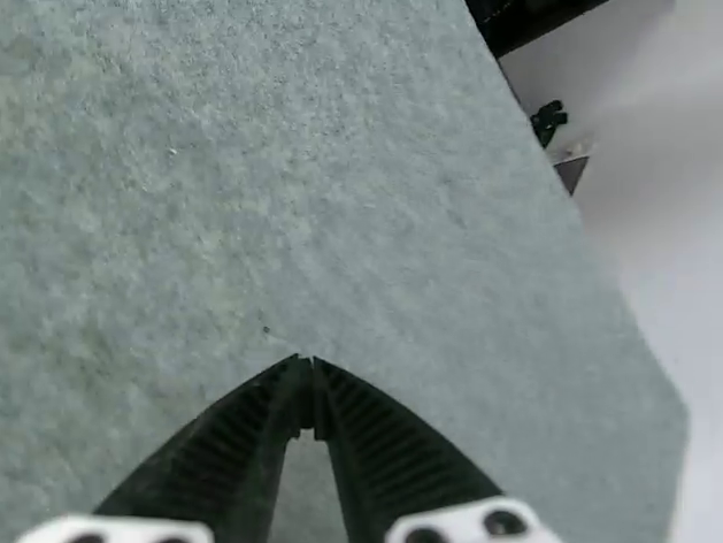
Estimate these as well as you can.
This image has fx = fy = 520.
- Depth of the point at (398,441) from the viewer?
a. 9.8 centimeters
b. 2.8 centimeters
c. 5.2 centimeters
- a
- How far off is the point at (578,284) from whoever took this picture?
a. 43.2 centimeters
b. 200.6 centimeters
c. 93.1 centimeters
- a
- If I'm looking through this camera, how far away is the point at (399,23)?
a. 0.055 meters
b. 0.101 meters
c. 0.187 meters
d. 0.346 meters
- d
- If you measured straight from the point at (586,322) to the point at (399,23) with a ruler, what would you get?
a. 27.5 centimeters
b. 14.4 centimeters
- a
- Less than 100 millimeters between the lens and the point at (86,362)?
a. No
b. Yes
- a
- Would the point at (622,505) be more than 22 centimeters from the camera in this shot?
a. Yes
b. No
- a
